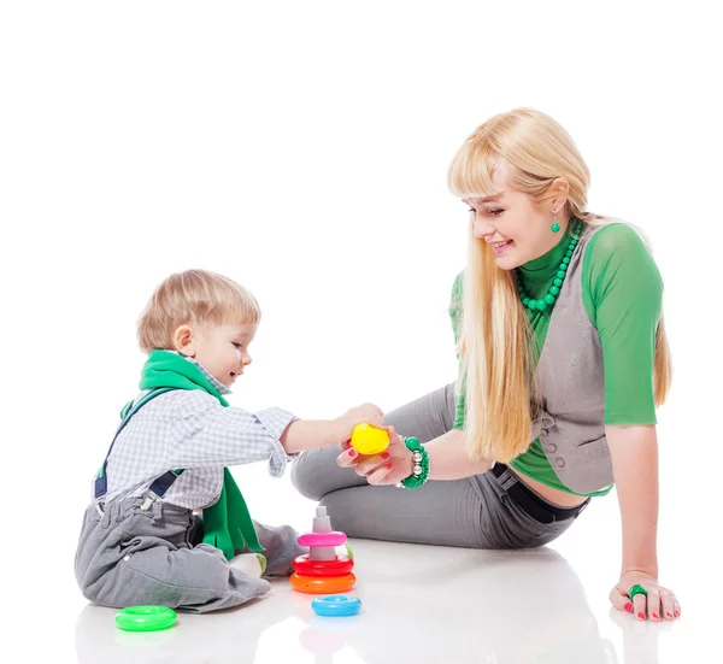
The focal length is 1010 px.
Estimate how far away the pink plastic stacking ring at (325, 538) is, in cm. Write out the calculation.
Edges: (297, 540), (347, 538)
Physical span ~ 11.5 cm
Span in pixels = sqrt((347 - 297)**2 + (540 - 538)**2) = 50 px
Distance = focal length * physical span / span in pixels = 1010 * 11.5 / 50 = 232.3 cm
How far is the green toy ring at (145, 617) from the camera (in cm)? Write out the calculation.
Edges: (114, 620), (177, 617)
Physical span ~ 12.3 cm
Span in pixels = sqrt((177 - 114)**2 + (620 - 617)**2) = 63 px
Distance = focal length * physical span / span in pixels = 1010 * 12.3 / 63 = 197.2 cm
